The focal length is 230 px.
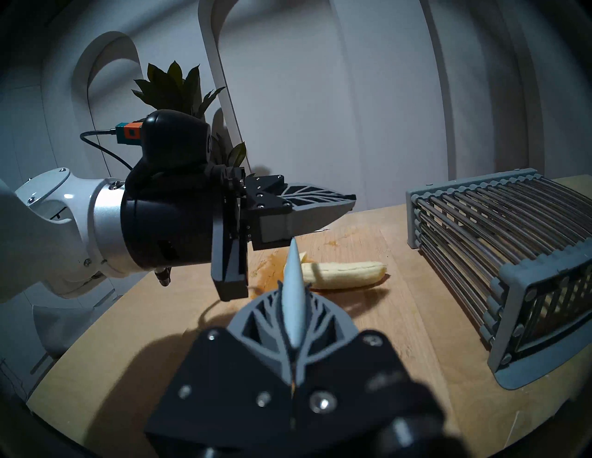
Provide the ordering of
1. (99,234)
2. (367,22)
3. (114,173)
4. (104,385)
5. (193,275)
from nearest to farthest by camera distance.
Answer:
(99,234)
(104,385)
(193,275)
(367,22)
(114,173)

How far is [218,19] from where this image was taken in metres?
1.271

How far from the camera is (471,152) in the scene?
4.625ft

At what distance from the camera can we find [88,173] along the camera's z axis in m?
1.609

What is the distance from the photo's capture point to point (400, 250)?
13.16 inches

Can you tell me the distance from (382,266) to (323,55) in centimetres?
155.9

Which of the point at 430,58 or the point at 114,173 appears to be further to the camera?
the point at 114,173

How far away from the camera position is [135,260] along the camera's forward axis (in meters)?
0.146

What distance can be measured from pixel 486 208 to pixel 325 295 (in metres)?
0.201

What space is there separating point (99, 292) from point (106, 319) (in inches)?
88.59

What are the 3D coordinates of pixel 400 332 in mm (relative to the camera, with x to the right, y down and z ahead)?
(94, 91, 187)

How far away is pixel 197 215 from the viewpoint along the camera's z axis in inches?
5.61

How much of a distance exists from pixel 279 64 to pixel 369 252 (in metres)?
1.533

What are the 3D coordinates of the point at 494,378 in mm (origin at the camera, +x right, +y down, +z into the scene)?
(155, 116, 133)

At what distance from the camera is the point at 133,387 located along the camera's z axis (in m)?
0.204

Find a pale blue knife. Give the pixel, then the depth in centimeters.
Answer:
[294,297], 9.7 centimeters

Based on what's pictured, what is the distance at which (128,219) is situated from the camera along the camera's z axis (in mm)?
136

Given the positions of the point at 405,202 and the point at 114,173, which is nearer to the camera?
the point at 405,202
